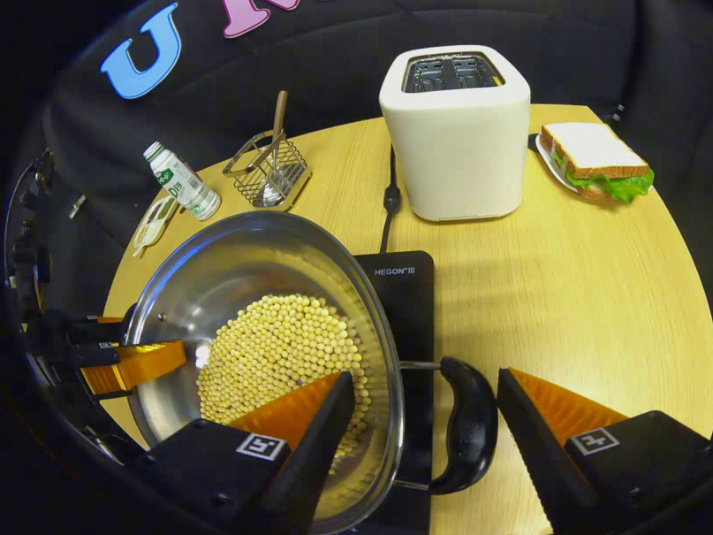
How far off is the pot at pixel column 262, row 355 from whoever took this picture? -> About 0.216 m from the camera.
Which one is deeper in the image, the cooktop at pixel column 405, row 301 or the spot at pixel column 298, row 164? -> The spot at pixel column 298, row 164 is the more distant one.
From the pot at pixel column 262, row 355, how far is the spot at pixel column 308, row 319? -> 0.055 m
How far is the spot at pixel column 323, row 216 from me, looking through this camera? -> 0.388 m.
Which one's nearer, the spot at pixel column 338, row 82 or the spot at pixel column 308, row 319? -> The spot at pixel column 308, row 319 is in front.
Please estimate how far the cooktop at pixel column 405, row 301 lies from the spot at pixel column 323, row 216. -> Around 0.218 m.
does the spot at pixel column 413, row 64 sit closer to the lens than the spot at pixel column 458, row 456 does -> nope
